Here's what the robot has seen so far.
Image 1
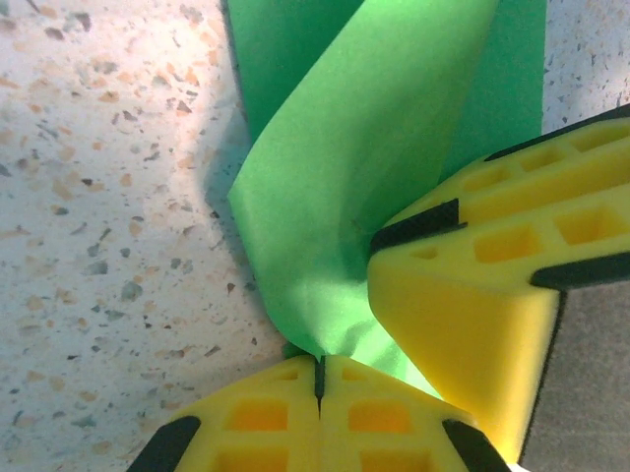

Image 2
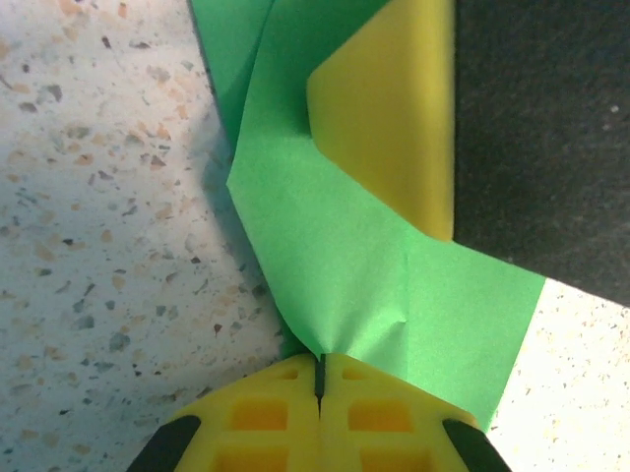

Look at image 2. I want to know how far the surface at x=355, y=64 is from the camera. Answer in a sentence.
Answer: From where the picture was taken, the surface at x=355, y=64 is about 0.060 m away.
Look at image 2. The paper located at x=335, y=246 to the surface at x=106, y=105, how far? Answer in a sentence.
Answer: Measured in 3D, the distance from the paper located at x=335, y=246 to the surface at x=106, y=105 is 0.055 m.
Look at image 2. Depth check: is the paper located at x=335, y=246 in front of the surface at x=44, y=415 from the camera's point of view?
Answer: Nope.
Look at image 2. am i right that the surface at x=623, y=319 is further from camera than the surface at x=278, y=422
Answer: Yep.
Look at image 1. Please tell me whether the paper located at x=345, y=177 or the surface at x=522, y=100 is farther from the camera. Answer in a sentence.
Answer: Between the paper located at x=345, y=177 and the surface at x=522, y=100, the one lying at greater depth is the surface at x=522, y=100.
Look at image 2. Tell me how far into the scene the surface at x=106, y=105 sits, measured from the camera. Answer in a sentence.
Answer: The distance from the camera to the surface at x=106, y=105 comes out to 0.067 m.
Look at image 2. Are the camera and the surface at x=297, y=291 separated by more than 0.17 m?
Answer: Nope.
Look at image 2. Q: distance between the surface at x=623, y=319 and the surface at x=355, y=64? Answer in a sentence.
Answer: A straight line from the surface at x=623, y=319 to the surface at x=355, y=64 would be 0.194 m long.
